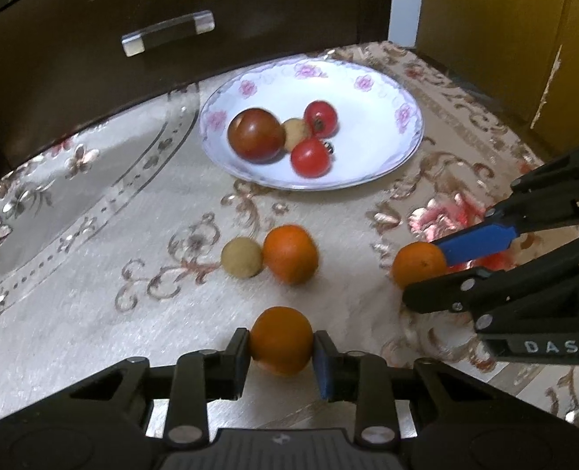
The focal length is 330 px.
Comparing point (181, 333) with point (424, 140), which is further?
point (424, 140)

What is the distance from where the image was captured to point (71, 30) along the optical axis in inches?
8.34

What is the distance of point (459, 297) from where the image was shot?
0.418ft

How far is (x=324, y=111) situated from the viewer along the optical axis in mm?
248

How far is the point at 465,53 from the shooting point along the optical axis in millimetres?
667

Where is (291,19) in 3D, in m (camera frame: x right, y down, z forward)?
(0.004, -0.239, 0.306)

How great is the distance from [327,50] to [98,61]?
0.255 meters

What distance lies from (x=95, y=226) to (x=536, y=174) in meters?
0.305

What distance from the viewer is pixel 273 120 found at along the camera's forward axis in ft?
0.753

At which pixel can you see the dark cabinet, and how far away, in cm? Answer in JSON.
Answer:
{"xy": [58, 43], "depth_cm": 21.4}

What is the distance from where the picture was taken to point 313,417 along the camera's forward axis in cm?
15.3

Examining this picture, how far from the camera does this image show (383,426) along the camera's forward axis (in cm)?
6.0

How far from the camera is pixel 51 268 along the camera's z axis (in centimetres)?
20.7

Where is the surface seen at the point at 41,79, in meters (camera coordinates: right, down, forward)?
(-0.243, -0.162, 0.228)

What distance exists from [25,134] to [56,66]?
84mm

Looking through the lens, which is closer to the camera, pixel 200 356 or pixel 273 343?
pixel 200 356

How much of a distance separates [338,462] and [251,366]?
0.130 m

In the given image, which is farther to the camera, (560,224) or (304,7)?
(304,7)
